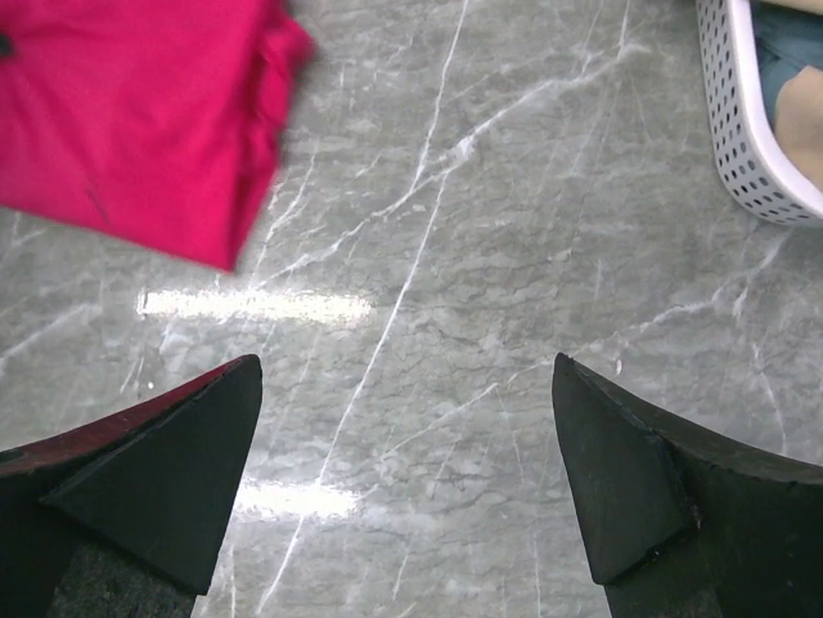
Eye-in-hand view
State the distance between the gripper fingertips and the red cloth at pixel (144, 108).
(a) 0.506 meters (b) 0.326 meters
b
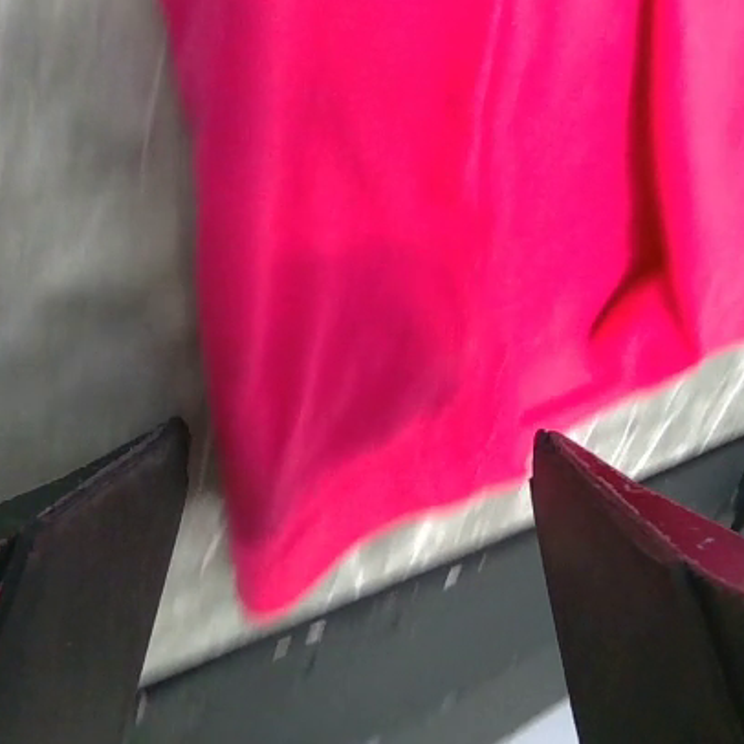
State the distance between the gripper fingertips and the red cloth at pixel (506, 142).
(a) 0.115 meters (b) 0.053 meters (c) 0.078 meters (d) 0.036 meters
c
